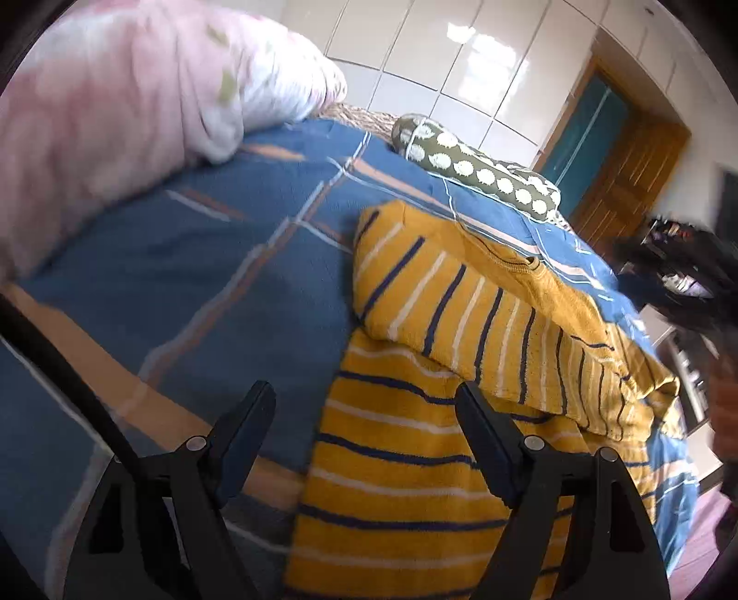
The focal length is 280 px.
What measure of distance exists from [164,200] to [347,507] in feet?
0.912

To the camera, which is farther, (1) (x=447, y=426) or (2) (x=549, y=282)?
(2) (x=549, y=282)

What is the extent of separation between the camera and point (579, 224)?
2439 mm

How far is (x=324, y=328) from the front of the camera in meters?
0.184

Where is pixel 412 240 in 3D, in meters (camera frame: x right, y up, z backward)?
(0.041, 0.062, -0.246)

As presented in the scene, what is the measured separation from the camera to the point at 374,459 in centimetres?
13.4

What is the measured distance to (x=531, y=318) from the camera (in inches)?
9.10

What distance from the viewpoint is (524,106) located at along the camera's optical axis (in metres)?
1.431

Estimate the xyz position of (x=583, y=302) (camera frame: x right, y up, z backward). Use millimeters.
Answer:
(323, 11, -331)

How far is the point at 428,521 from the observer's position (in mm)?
112

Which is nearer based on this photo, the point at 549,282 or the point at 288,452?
the point at 288,452

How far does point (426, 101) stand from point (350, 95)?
0.536 meters

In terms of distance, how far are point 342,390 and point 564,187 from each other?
3.586 m

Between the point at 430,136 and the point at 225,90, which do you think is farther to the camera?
the point at 430,136

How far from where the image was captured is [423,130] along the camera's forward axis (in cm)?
46.8

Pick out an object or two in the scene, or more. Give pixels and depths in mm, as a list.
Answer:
- long olive bolster (480, 171): 506 mm
- bed (185, 259): 174 mm

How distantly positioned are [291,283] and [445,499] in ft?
0.562

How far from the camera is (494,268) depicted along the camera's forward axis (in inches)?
12.07
